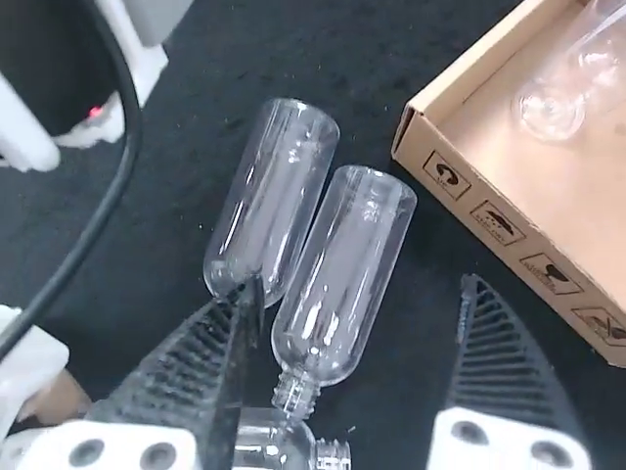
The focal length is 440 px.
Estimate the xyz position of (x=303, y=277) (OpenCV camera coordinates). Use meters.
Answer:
(-0.002, 0.022, 0.206)

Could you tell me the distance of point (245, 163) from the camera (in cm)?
23.1

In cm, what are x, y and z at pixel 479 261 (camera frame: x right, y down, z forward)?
(8.9, 1.6, 23.0)

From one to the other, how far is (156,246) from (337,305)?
0.100 metres

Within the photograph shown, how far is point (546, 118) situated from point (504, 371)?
0.670 ft

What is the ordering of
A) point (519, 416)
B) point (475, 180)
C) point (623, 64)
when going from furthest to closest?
point (623, 64), point (475, 180), point (519, 416)

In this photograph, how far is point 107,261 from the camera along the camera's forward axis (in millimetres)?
227

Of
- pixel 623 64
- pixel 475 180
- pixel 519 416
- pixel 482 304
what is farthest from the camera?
pixel 623 64

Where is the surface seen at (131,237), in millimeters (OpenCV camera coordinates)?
(-91, 3, 230)

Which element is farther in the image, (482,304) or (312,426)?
(312,426)

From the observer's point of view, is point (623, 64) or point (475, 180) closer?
point (475, 180)

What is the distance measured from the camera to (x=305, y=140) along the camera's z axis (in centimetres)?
22.2

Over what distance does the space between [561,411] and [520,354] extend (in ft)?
0.057

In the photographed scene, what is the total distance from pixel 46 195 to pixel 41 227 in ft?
0.057

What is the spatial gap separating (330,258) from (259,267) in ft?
0.107

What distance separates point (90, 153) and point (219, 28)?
105 mm

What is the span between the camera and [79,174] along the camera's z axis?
0.237 m

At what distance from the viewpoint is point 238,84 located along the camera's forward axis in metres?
0.257

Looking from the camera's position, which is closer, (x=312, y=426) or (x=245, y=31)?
(x=312, y=426)

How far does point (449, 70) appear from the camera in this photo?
19.1 cm

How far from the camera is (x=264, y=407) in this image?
0.211 meters

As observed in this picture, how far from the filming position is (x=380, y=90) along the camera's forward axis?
25.9 cm

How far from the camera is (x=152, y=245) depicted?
229 mm
